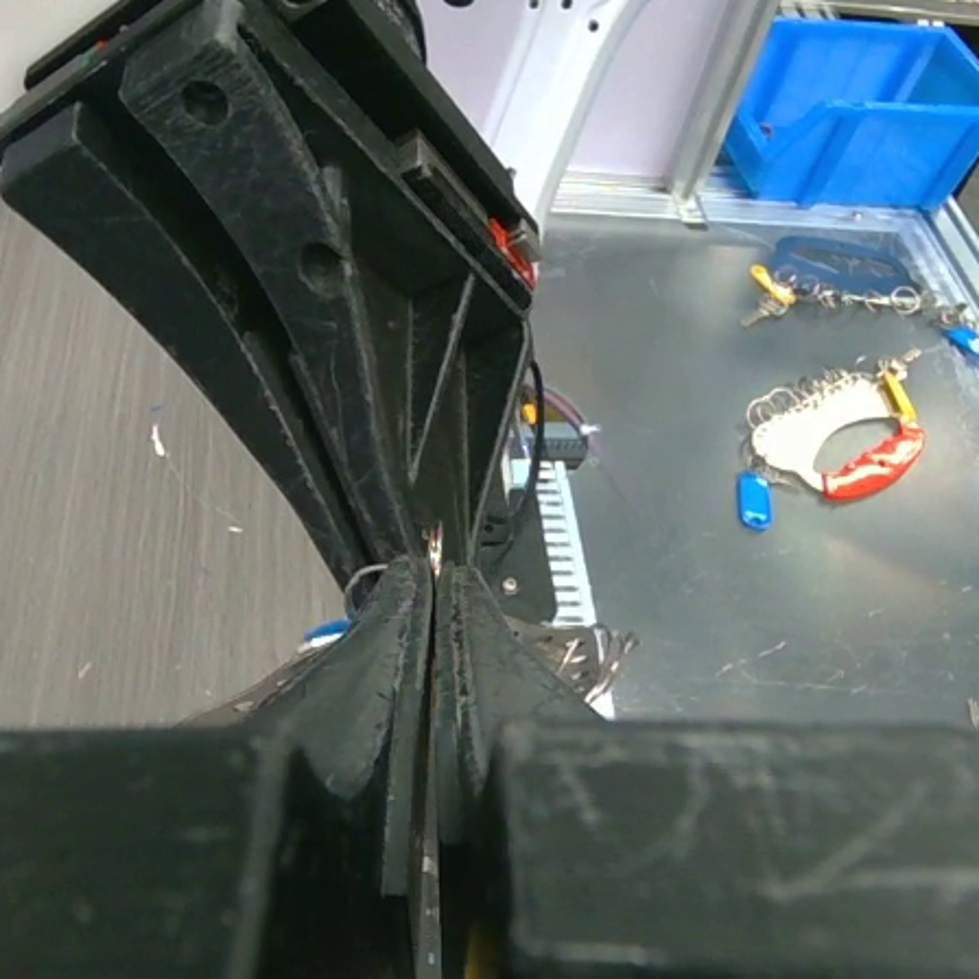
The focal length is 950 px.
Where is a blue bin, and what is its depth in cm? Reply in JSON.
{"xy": [877, 105], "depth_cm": 82.1}
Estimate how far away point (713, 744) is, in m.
0.034
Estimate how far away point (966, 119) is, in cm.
83.9
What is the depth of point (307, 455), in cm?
17.9
